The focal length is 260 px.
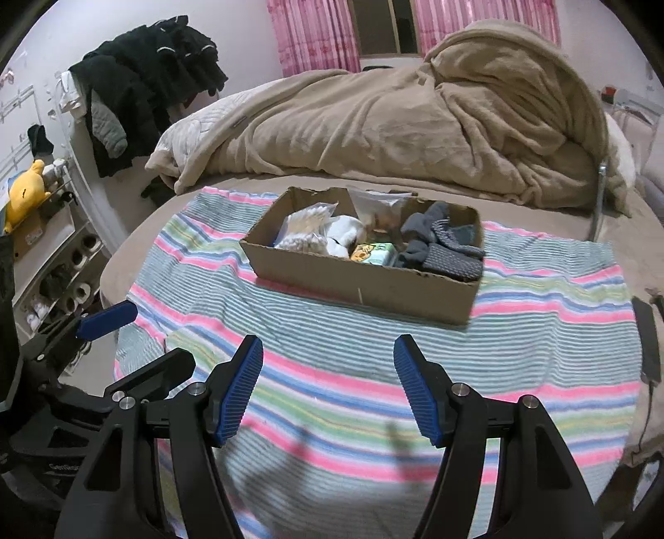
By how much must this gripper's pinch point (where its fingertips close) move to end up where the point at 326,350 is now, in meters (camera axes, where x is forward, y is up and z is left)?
(0.113, -0.041, 0.003)

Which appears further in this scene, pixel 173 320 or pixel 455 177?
pixel 455 177

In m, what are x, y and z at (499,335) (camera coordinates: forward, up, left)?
(0.207, -0.063, -0.169)

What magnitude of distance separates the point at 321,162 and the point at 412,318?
42.8 centimetres

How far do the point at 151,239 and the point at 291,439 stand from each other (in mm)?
571

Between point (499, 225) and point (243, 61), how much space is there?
2.799 meters

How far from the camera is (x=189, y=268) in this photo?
1.239ft

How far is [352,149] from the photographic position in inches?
19.39

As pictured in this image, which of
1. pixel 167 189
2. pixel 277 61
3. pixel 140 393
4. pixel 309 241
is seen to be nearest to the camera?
pixel 140 393

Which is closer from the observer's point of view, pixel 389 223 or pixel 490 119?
pixel 389 223

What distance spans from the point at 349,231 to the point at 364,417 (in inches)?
8.40

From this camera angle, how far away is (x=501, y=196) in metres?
0.426

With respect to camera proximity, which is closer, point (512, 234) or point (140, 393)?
point (140, 393)

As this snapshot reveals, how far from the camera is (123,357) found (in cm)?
27.6

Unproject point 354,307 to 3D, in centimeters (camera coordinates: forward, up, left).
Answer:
(26.9, -3.8, -2.7)

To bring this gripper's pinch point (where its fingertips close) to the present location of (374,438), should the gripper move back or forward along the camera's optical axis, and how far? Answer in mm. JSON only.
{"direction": "forward", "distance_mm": 47}

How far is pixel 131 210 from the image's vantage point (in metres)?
1.380

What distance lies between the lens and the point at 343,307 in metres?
0.270

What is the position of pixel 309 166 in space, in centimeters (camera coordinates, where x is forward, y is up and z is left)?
(57.3, 25.1, 4.5)

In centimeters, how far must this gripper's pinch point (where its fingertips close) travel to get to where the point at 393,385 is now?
11.8

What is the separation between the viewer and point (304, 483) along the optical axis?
145 mm

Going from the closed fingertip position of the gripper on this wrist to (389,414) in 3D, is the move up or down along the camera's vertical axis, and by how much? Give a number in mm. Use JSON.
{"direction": "down", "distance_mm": 87}

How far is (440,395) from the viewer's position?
72 millimetres

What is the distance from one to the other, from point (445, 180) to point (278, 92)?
1.664 feet

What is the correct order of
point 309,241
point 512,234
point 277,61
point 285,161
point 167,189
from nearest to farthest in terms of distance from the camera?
point 309,241
point 512,234
point 285,161
point 167,189
point 277,61

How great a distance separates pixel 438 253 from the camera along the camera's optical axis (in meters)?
0.217

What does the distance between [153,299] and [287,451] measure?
321 mm
